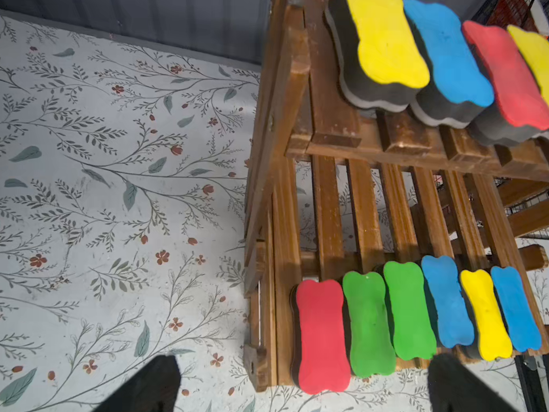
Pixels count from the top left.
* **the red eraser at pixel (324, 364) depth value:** 0.177 metres
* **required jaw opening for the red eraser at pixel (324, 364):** 0.032 metres
